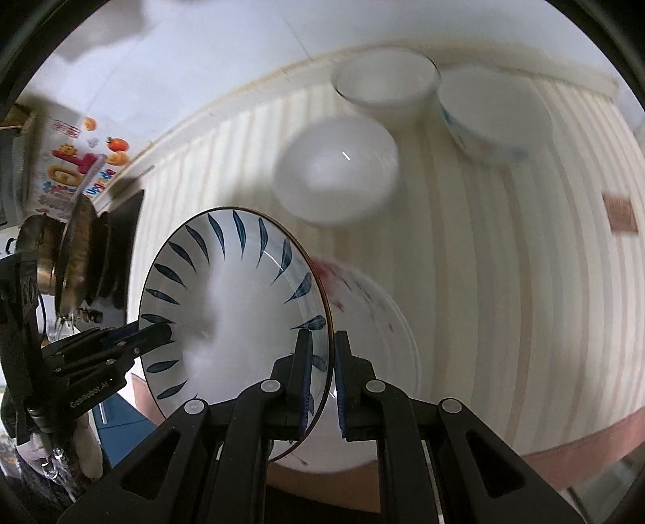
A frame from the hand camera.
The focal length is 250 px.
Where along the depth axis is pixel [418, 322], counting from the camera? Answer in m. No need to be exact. 0.20 m
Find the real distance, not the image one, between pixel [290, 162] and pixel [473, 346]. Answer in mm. 249 mm
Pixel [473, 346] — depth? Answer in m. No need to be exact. 0.18 m
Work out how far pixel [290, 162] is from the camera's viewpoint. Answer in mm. 241 mm
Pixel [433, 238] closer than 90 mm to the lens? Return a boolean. False
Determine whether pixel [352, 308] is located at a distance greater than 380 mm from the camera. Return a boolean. False
